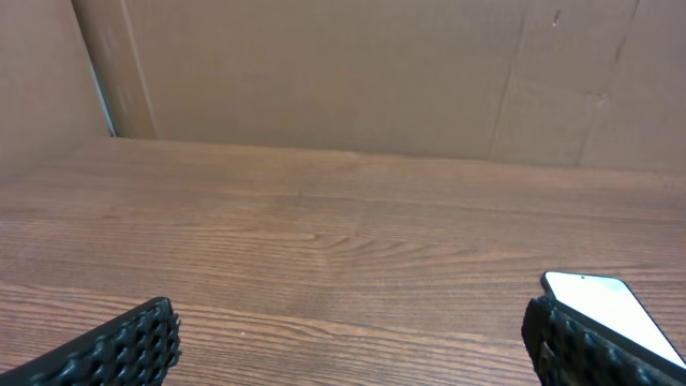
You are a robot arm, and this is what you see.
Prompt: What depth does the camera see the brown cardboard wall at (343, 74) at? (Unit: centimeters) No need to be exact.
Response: Around 58 centimeters.

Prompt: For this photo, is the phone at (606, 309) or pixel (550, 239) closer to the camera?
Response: The phone at (606, 309) is in front.

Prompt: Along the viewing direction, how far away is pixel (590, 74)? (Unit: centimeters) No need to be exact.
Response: Somewhere near 52 centimeters.

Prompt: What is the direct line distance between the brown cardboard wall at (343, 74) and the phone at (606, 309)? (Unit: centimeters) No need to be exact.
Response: It comes to 47 centimeters.

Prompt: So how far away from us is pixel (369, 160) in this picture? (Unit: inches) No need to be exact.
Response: Roughly 23 inches.

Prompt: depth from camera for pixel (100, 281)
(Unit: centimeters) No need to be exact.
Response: Looks like 34 centimeters.

